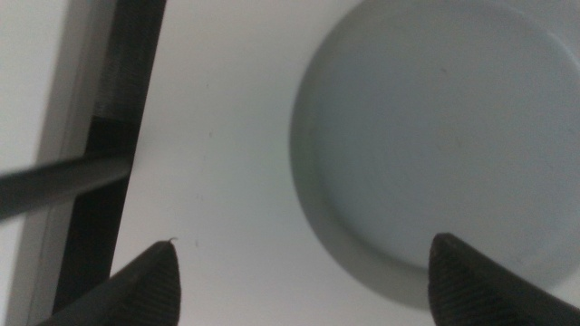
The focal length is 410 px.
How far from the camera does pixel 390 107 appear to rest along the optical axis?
9.25 inches

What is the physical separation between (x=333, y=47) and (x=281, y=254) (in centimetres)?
12.5

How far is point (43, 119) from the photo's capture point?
0.787 feet

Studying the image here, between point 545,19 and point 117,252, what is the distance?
28.1 cm

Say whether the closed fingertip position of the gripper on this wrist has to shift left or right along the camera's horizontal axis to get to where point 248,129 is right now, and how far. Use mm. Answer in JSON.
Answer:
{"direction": "left", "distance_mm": 30}

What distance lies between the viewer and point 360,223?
0.798 feet

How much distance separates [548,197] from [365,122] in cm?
11.3

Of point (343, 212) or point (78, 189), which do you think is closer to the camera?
point (78, 189)

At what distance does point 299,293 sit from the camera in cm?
24.9

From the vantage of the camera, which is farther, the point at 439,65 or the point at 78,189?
the point at 439,65

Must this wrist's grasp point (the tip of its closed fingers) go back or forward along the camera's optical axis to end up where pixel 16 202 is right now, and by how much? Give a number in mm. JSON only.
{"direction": "forward", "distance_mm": 40}

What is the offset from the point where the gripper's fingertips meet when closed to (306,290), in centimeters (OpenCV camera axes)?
(0.4, 4.7, 13.0)

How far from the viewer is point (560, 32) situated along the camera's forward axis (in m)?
0.228

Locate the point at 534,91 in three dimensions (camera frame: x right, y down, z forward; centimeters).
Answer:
(13.4, -4.2, 23.1)

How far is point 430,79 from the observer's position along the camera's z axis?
23.3 centimetres

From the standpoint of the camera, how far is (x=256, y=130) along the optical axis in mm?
240

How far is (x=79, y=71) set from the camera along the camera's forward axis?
250mm

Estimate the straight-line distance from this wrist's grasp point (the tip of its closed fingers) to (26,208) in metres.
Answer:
0.121

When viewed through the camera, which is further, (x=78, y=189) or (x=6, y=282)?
(x=6, y=282)

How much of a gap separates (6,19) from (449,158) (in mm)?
267

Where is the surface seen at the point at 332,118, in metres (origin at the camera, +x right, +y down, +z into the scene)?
(0.022, -0.027, 0.237)

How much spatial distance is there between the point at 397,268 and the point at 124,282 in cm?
18.5

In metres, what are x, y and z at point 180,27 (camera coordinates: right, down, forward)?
(-0.065, -0.079, 0.236)

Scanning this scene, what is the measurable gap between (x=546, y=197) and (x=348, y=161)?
11.5 cm

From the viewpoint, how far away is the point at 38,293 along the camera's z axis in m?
0.258
